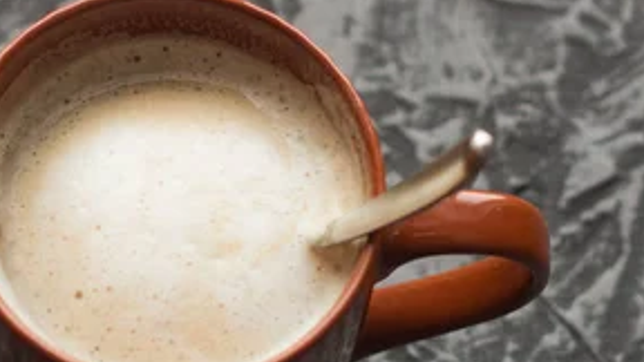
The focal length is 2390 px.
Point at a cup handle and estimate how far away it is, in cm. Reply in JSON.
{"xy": [461, 284], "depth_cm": 48.1}
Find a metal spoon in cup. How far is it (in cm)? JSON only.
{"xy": [412, 191], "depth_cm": 44.4}
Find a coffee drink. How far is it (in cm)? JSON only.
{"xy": [166, 206], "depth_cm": 47.5}
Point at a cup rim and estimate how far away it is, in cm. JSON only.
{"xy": [45, 343], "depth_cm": 45.1}
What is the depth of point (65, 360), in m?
0.448
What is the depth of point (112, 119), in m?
0.492
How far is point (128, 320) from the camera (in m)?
0.464
